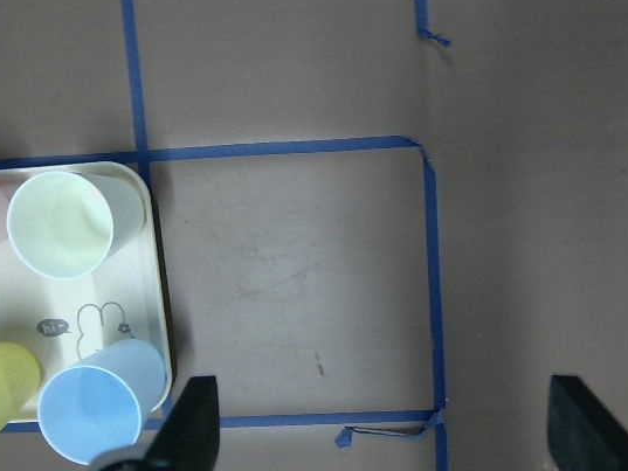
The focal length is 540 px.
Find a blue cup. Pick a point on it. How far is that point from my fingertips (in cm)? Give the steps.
Where the fingertips would meet: pixel (388, 387), depth ≈ 16.0 cm
Blue cup: pixel (95, 407), depth ≈ 45.1 cm
Ahead = object depth − fingertip depth = 45.1 − 16.0 = 29.1 cm
Right of the fingertips ≈ -22.2 cm
Down from the fingertips ≈ 12.1 cm
Distance = √(ahead² + right² + down²) = √(29.1² + (-22.2)² + 12.1²) = 38.5 cm
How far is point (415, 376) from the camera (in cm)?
47.4
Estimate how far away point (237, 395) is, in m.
0.481
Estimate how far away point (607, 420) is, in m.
0.121
